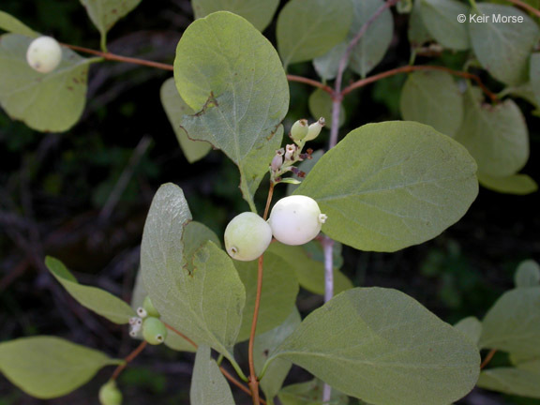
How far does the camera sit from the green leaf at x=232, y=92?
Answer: Roughly 14.9 centimeters from the viewpoint.
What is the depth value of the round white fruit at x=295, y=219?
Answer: Roughly 13.9 centimeters from the viewpoint.
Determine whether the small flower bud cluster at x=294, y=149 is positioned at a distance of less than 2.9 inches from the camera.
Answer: Nope.
